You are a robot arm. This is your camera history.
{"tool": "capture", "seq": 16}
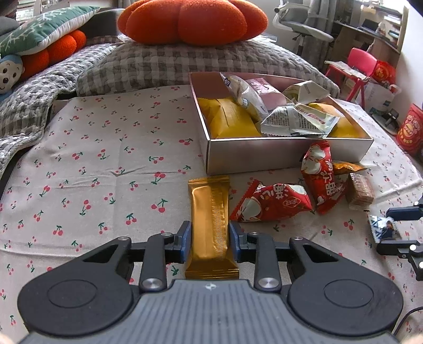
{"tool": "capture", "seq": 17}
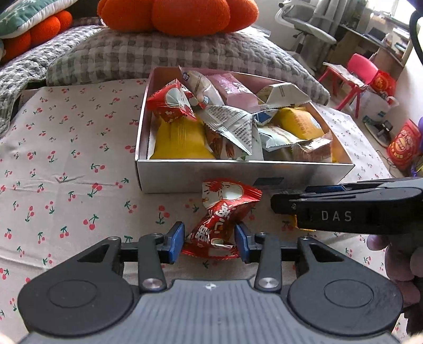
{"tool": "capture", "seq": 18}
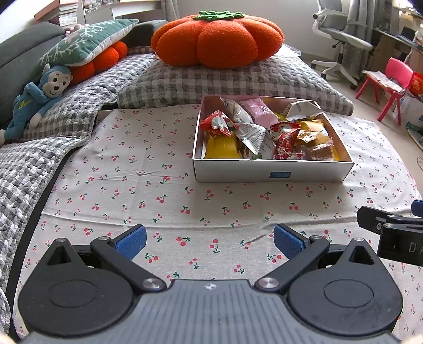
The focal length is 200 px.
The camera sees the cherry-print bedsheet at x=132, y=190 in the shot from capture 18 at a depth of 29.8 cm.
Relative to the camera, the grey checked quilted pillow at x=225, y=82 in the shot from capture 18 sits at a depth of 42.7 cm.
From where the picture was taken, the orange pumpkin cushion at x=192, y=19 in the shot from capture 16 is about 27.2 cm away.
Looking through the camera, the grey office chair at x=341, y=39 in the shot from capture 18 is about 104.6 cm away.
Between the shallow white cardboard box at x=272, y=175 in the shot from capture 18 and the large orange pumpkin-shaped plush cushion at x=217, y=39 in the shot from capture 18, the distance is 31.6 cm.
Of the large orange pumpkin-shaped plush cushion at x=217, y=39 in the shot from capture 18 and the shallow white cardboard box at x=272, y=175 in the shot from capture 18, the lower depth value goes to the shallow white cardboard box.
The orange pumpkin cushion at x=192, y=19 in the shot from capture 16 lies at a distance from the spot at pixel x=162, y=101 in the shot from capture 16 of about 17.4 cm.
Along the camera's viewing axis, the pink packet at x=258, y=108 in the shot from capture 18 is 33.2 cm out.
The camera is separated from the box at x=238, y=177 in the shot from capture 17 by 18.0 cm.
